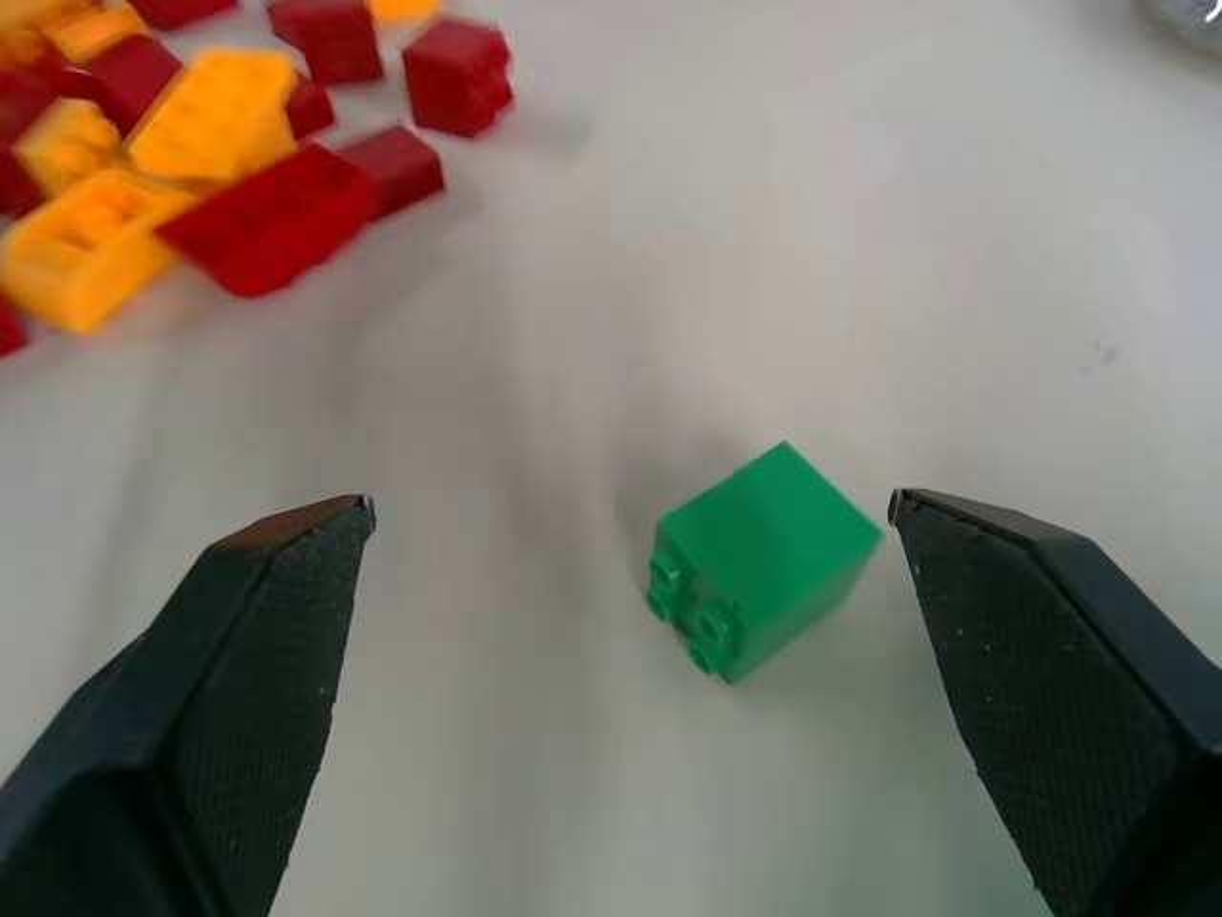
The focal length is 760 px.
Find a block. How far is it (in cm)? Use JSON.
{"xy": [762, 560], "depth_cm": 14.4}
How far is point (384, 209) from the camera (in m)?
0.259
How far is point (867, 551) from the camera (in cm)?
14.6
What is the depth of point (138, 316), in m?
0.234
